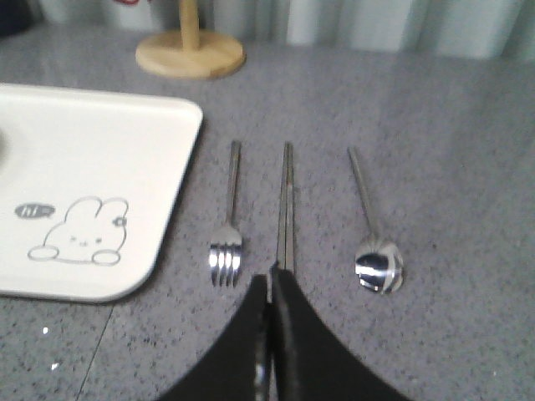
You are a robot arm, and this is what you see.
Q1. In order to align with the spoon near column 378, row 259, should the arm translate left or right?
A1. right

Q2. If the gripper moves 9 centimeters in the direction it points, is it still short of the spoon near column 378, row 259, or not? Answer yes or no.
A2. yes

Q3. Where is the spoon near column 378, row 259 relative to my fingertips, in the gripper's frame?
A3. right by 8.2 centimeters; down by 8.9 centimeters; forward by 18.0 centimeters

